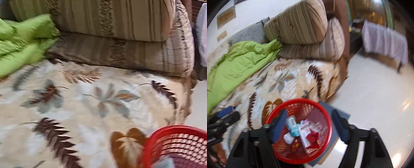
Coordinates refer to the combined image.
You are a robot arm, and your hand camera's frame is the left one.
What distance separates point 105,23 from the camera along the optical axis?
2.429 ft

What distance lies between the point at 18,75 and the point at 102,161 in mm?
518

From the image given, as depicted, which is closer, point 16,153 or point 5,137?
point 16,153

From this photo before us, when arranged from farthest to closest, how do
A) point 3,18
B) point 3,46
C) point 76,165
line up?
point 3,18 > point 3,46 > point 76,165

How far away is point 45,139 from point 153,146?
0.207 metres

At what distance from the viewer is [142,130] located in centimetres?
40.7

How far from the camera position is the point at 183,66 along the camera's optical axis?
0.638 meters

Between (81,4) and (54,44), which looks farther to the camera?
(54,44)

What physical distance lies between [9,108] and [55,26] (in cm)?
53.0

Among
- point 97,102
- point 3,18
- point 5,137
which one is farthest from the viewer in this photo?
point 3,18

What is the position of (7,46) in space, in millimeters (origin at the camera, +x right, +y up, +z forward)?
(-367, 165, 720)

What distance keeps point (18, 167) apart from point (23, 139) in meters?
0.078

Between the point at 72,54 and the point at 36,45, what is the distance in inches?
6.42

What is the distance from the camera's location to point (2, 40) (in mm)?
732

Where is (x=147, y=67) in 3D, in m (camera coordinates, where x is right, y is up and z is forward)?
(0.157, 0.062, 0.684)

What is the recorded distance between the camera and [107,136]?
370 millimetres

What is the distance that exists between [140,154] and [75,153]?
12.4cm

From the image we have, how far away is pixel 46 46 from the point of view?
82.4 cm

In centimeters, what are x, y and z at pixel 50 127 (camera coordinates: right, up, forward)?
(-10.9, -8.9, 38.9)

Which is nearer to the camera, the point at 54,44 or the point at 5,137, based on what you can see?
the point at 5,137

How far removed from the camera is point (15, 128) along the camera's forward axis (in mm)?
384

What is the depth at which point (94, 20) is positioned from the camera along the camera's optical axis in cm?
76.4

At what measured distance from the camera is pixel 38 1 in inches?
32.83
